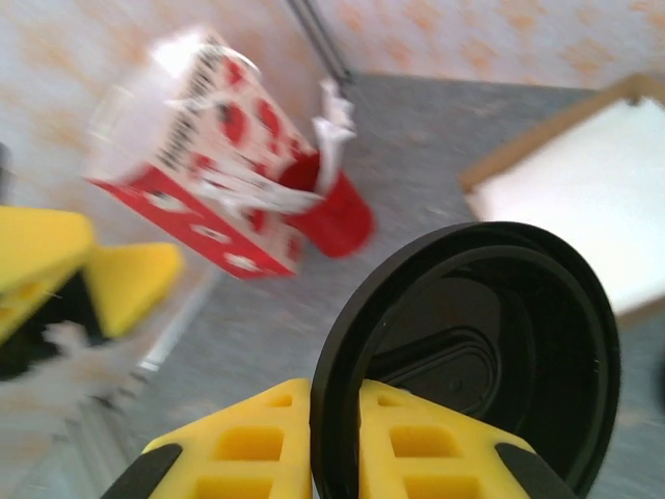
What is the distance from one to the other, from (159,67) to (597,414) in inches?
20.61

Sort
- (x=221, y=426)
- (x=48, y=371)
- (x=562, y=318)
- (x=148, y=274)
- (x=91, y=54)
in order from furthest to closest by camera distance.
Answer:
(x=48, y=371), (x=91, y=54), (x=148, y=274), (x=562, y=318), (x=221, y=426)

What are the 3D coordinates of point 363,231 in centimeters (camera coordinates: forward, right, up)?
(52.9, 3.4, 1.9)

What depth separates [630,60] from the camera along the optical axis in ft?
1.46

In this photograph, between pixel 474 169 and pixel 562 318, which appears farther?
pixel 474 169

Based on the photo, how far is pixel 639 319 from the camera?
1.120 feet

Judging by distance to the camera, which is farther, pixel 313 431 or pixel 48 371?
pixel 48 371

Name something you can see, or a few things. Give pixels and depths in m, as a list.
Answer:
- bag (208, 156): 0.445 m
- black lid (478, 353): 0.122 m

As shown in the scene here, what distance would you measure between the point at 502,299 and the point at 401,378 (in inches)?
1.52

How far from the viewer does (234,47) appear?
638 mm

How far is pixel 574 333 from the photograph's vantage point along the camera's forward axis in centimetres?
11.4

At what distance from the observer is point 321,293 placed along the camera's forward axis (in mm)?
537

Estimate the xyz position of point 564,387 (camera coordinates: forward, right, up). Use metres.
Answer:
(0.119, 0.068, -0.042)

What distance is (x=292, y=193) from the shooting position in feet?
1.46

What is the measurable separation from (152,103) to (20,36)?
0.623 feet

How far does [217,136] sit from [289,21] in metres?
0.35

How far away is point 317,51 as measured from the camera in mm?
738

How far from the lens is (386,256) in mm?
517
